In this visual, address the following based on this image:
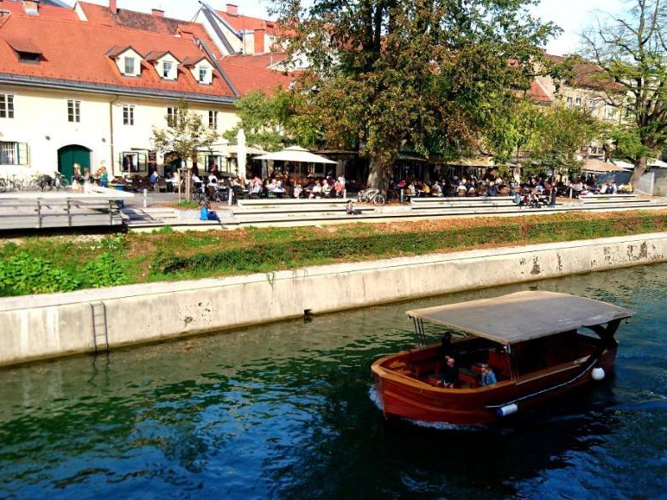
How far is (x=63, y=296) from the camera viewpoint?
996 inches

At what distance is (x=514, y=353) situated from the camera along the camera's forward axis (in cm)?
1987

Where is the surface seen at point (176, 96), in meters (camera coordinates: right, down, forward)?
(-10.84, -10.78, 49.58)

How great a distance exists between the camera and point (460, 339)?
878 inches

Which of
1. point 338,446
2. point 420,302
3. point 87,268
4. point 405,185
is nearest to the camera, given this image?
point 338,446

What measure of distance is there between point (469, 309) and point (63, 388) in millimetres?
12746

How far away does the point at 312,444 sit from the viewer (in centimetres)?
1790

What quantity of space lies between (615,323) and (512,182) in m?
35.5

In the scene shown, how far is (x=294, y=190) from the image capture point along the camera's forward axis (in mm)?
41509

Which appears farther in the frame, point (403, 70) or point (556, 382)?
point (403, 70)

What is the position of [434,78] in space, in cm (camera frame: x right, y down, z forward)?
(546, -932, 3654)

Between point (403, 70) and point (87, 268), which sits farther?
point (403, 70)

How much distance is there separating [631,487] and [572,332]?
6.92m

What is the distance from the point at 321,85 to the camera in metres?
38.4

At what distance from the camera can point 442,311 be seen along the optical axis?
2078cm

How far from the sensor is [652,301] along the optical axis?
1265 inches

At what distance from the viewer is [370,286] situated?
1227 inches

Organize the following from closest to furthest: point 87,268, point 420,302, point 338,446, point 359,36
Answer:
point 338,446 < point 87,268 < point 420,302 < point 359,36

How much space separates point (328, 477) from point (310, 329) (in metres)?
11.9

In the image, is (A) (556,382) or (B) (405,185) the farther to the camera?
(B) (405,185)

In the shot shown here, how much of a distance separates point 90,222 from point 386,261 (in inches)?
512

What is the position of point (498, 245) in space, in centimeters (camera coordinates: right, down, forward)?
(936, -25, 3768)

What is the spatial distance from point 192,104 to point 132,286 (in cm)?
2656
